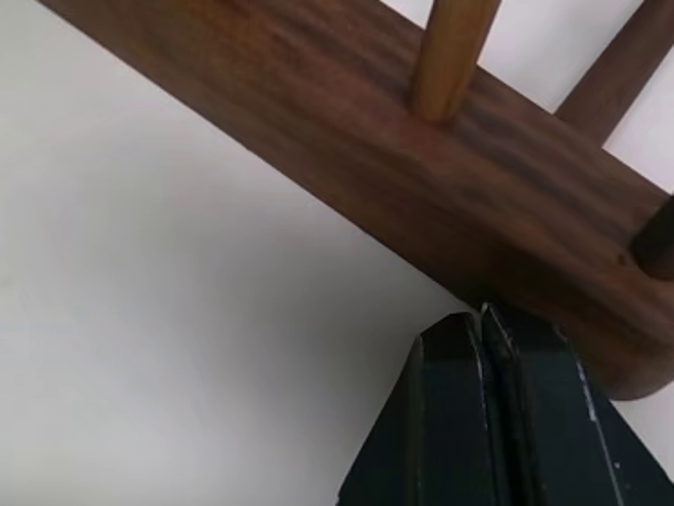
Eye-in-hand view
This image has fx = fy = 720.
Okay, pixel 654,213 versus pixel 348,497: which one's closer to the camera?
=> pixel 348,497
Give the depth of pixel 615,169 relative to the camera. Measure in millimeters. No need to be exact.
=> ~97mm
Looking at this photo, what's the depth of pixel 653,19, in millimeters? No need to be exact.
=> ~144mm
closer to camera: pixel 379,434 or pixel 64,282?
=> pixel 379,434
